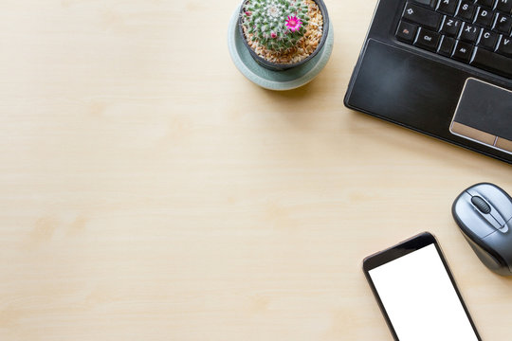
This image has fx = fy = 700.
Q: Judge whether the mouse button at pixel x=472, y=219 lies more than 120 cm away from the camera.
1) Yes
2) No
A: 2
Q: Need depth of the keyboard key at pixel x=492, y=62 from the camera.
1) 64 cm
2) 31 cm
A: 1
Q: If you stretched a string from the keyboard key at pixel x=492, y=62 straight to the point at x=108, y=223, how long would it be?
1) 39 cm
2) 24 cm
A: 1
Q: From where this photo was taken, how far away is the point at x=291, y=13?
1) 121 cm
2) 59 cm
A: 2
Q: How far does the point at x=46, y=32 lie from the point of view of this shot?
1) 101 cm
2) 45 cm
3) 68 cm
A: 3
